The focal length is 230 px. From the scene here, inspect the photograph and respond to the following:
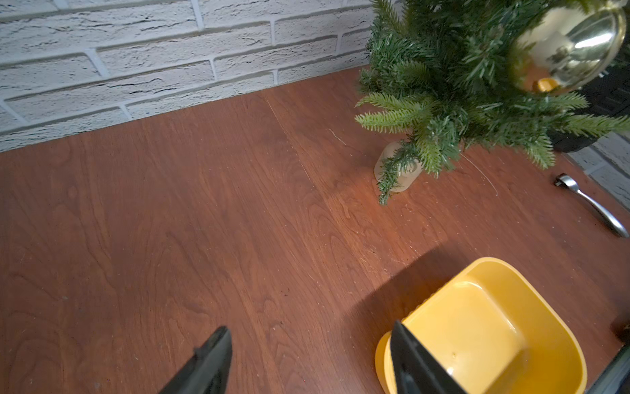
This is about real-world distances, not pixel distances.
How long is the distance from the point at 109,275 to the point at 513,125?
506mm

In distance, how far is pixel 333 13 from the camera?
50.5cm

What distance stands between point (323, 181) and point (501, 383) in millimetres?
377

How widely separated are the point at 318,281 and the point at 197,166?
0.280 meters

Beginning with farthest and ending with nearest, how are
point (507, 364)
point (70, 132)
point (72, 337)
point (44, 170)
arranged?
point (70, 132)
point (44, 170)
point (507, 364)
point (72, 337)

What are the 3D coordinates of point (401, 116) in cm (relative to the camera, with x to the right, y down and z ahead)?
(8.8, -7.6, 23.5)

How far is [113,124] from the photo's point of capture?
0.440m

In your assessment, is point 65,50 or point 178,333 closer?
point 178,333

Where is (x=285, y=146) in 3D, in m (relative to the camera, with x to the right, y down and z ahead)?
(-0.060, -0.092, 0.450)

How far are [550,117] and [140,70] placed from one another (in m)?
0.576

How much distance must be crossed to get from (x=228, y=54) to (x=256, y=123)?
0.135 meters

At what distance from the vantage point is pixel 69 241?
321mm

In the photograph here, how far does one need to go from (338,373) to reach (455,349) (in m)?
0.172

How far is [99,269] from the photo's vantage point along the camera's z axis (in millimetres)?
310

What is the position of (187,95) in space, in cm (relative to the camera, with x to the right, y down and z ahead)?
(-26.4, -19.6, 47.2)

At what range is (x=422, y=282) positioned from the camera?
363mm

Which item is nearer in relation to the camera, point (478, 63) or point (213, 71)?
point (478, 63)

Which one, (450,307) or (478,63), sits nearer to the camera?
(478,63)

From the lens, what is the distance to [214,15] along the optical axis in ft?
1.310

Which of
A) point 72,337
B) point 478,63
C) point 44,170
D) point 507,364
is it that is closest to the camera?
point 478,63

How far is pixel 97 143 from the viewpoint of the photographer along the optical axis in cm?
40.0

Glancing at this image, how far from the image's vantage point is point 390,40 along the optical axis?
0.258 metres

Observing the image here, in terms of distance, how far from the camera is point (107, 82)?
39.1 cm
